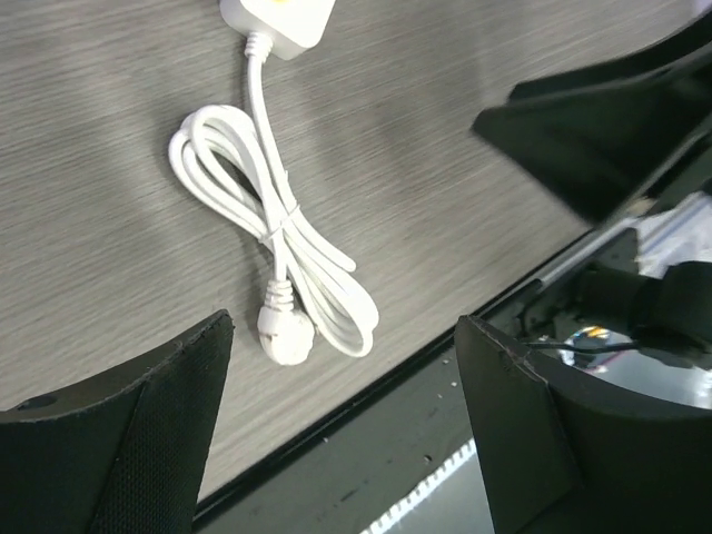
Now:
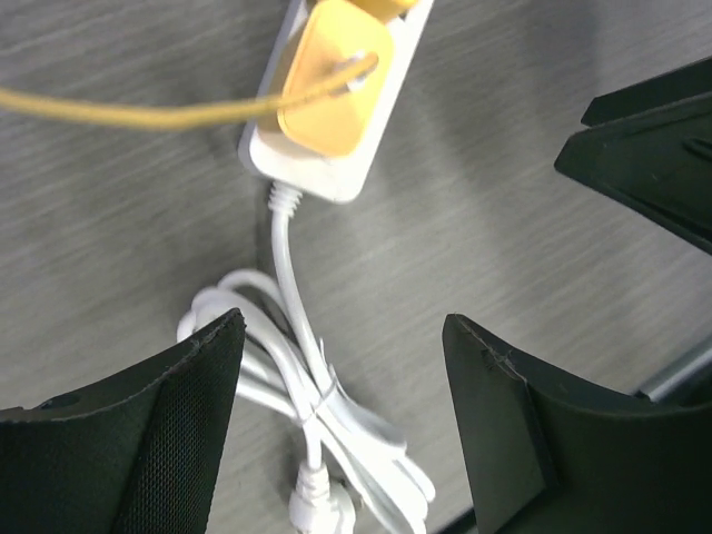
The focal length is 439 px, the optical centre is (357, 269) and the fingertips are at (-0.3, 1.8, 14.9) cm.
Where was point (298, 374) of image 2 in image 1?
[270, 189]
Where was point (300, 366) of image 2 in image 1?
[271, 185]
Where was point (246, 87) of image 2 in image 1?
out of view
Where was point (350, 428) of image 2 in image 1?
[311, 242]
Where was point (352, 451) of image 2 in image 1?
[311, 267]
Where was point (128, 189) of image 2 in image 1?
[128, 21]
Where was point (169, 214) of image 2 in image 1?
[162, 49]
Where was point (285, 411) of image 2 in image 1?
[255, 229]
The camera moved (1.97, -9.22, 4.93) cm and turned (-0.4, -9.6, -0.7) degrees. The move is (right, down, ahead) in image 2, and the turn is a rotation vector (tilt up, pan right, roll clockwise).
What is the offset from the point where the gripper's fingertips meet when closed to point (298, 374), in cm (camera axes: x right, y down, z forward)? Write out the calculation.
Same point in image 1: (270, 189)
Lens distortion: small
Corrected for the turn = (270, 189) rotated by (0.4, 9.6, 0.7) degrees = (346, 187)
Disparity in y = 187 − 374 = -187 px
Pixels from centre = 187 − 269 = -82 px
Depth = (focal length × move down − pixels from centre × move ahead) ÷ disparity = (439 × (-9.22) − (-82) × 4.93) ÷ (-187) = (-4047.58 − (-404.26)) ÷ (-187) = -3643.32 ÷ (-187) = 19.5 cm
Right of the camera = (x − centre x) × depth ÷ focal length = (298 − 357) × 19.5 ÷ 439 = -2.6 cm
Down from the camera = (y − centre y) × depth ÷ focal length = (374 − 269) × 19.5 ÷ 439 = 4.7 cm
Offset = (right, down, depth) − fingertips = (-2.6, 4.7, 19.5) − (-0.3, 1.8, 14.9) = (-2.3, 2.9, 4.6) cm
Would the fingertips close on that exact spot? no
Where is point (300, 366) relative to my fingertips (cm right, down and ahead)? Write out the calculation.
Same point in image 1: (271, 185)
Lens distortion: small
Corrected for the turn = (271, 185) rotated by (0.4, 9.6, 0.7) degrees = (347, 183)
Disparity in y = 183 − 366 = -183 px
Pixels from centre = 183 − 269 = -86 px
Depth = (focal length × move down − pixels from centre × move ahead) ÷ disparity = (439 × (-9.22) − (-86) × 4.93) ÷ (-183) = (-4047.58 − (-423.98)) ÷ (-183) = -3623.6 ÷ (-183) = 19.8 cm
Right of the camera = (x − centre x) × depth ÷ focal length = (300 − 357) × 19.8 ÷ 439 = -2.6 cm
Down from the camera = (y − centre y) × depth ÷ focal length = (366 − 269) × 19.8 ÷ 439 = 4.4 cm
Offset = (right, down, depth) − fingertips = (-2.6, 4.4, 19.8) − (-0.3, 1.8, 14.9) = (-2.3, 2.6, 4.9) cm
Would the fingertips close on that exact spot? no
